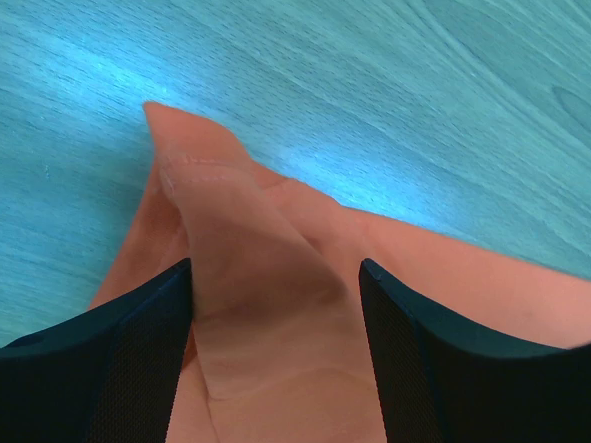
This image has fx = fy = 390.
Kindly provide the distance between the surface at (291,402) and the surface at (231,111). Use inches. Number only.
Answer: 5.6
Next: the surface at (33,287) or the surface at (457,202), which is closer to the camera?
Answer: surface at (33,287)
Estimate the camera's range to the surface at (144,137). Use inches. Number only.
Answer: 6.1
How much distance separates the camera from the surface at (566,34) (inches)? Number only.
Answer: 8.4
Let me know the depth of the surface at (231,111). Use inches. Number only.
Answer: 6.5
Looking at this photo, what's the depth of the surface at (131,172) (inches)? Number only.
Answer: 6.2
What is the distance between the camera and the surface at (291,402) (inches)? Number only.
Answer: 7.6
